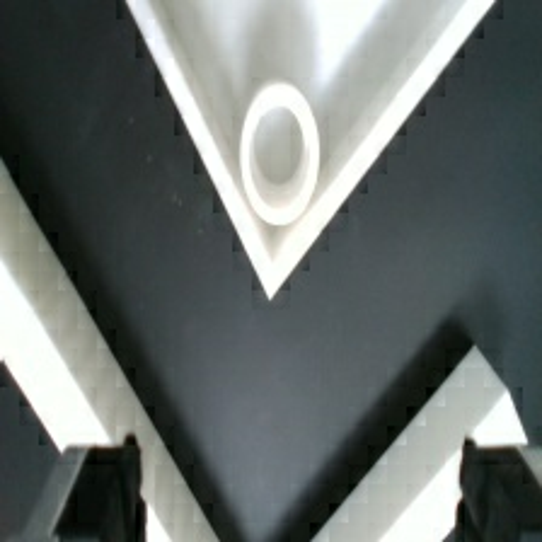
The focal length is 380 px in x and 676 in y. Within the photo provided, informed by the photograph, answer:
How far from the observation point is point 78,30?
17.2 centimetres

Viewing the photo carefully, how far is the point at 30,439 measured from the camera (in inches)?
8.09

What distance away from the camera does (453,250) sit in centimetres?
19.6

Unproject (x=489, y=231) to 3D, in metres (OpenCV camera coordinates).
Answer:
(0.109, -0.010, 0.195)

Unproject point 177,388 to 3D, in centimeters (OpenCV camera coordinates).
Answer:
(-5.2, 3.6, 20.4)

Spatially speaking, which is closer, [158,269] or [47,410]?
[47,410]

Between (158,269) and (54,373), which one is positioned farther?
(158,269)

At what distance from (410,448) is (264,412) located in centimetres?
7.6

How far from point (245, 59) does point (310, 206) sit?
0.168ft

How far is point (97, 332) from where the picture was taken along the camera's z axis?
7.56 inches

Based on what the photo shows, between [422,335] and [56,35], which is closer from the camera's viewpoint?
[56,35]

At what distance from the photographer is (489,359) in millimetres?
207

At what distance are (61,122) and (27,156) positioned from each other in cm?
1.9

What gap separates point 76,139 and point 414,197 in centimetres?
16.4

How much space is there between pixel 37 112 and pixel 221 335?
0.341 feet

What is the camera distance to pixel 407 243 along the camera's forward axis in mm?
195

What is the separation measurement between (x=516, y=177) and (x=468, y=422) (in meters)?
0.073

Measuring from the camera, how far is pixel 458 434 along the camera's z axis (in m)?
0.181

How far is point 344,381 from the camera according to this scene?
0.677 feet

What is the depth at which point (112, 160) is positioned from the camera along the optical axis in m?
0.182

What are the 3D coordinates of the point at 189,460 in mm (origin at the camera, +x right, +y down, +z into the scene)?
(-47, 60, 210)
